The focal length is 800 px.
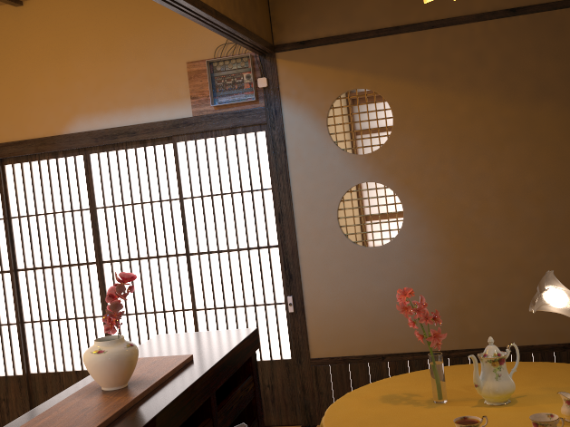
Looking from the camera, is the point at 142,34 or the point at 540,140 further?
the point at 142,34

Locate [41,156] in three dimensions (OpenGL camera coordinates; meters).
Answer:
(-1.72, 0.40, -5.63)

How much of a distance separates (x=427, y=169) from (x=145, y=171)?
3375 millimetres

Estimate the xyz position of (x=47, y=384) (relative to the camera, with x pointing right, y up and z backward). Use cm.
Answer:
(-170, -123, -574)

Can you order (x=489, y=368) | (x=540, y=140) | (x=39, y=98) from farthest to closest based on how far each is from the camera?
(x=39, y=98)
(x=540, y=140)
(x=489, y=368)

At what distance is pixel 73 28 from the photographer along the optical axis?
5462 mm

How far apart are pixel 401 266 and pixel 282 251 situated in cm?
78

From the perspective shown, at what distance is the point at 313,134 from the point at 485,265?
1351 millimetres

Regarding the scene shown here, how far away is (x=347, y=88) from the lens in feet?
16.8

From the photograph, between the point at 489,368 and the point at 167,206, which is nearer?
the point at 489,368

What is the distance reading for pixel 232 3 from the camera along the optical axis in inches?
168

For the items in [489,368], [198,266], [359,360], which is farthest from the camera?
[198,266]

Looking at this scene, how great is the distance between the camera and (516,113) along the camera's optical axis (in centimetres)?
491

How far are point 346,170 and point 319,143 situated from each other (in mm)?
248

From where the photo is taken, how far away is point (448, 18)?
4.94 metres

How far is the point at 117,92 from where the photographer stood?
5429 millimetres

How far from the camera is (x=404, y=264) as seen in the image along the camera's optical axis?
5.11m

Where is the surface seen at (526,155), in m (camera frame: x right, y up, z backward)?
(1.46, 0.35, -4.91)

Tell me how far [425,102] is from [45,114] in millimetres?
2598

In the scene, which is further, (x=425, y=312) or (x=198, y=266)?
(x=198, y=266)

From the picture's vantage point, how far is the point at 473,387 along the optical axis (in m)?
3.32

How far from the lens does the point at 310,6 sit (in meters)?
5.12

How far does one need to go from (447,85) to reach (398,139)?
0.44 m
